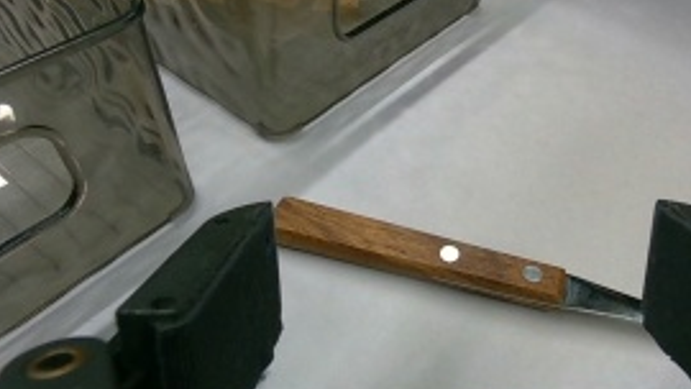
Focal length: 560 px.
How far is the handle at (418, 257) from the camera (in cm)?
18.2
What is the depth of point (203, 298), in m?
0.069
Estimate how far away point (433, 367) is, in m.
0.166
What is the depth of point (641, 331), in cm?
18.0
